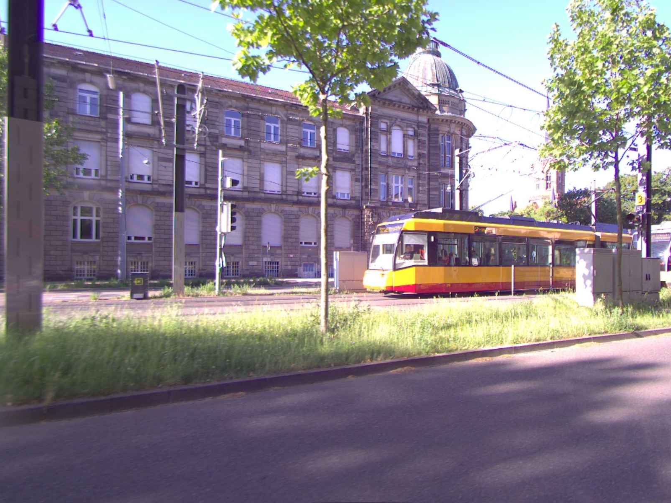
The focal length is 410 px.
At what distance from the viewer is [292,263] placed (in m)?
38.3

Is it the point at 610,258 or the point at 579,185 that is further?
the point at 579,185

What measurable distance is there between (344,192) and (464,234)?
74.3 feet

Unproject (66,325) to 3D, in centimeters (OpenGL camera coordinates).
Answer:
(-362, -96, -586)

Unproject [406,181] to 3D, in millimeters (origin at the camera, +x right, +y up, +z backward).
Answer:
(7498, 7049, -42855)

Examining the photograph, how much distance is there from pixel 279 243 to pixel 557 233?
2452cm

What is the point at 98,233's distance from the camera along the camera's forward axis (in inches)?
1509

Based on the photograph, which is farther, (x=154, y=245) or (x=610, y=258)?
(x=154, y=245)

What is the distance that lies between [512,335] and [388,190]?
117 ft

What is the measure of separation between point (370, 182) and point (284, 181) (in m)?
8.47

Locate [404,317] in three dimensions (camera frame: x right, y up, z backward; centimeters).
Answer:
(134, -123, -791)

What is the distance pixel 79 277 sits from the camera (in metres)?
26.4

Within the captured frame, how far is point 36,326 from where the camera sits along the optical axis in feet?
18.3

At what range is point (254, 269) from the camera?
1448 inches

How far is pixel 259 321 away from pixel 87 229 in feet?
121

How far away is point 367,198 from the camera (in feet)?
133

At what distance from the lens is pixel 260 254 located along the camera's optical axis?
37220 millimetres

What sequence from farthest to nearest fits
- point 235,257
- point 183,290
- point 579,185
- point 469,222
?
point 579,185, point 235,257, point 469,222, point 183,290

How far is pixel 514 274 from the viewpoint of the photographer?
57.9 feet

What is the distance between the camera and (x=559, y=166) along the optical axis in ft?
39.8

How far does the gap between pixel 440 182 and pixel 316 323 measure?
139 ft

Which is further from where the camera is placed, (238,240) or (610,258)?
(238,240)

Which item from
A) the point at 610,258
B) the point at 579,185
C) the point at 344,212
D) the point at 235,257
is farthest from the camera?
the point at 579,185
